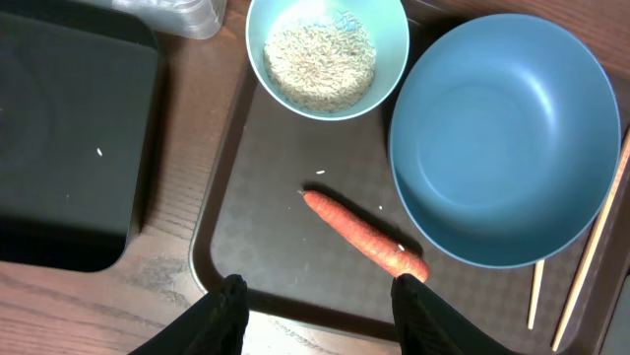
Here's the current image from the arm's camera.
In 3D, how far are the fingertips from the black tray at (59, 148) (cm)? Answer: About 27.0 centimetres
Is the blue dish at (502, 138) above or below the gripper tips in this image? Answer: Above
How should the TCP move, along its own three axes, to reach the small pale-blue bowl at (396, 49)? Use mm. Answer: Right: 61 millimetres, up: 53 millimetres, forward: 194 millimetres
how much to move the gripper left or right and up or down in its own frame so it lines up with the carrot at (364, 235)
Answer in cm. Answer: Right: 4.0 centimetres, down: 8.9 centimetres
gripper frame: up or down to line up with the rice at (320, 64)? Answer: Up
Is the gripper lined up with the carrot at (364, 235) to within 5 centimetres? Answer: No
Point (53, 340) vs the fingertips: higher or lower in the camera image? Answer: Lower
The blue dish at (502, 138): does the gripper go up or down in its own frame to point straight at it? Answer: Down
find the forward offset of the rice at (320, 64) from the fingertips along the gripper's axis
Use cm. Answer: About 20.3 centimetres
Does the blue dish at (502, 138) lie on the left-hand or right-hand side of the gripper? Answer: Right
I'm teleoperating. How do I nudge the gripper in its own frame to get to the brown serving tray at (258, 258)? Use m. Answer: Left: 0.052 metres, down: 0.115 metres, forward: 0.151 metres
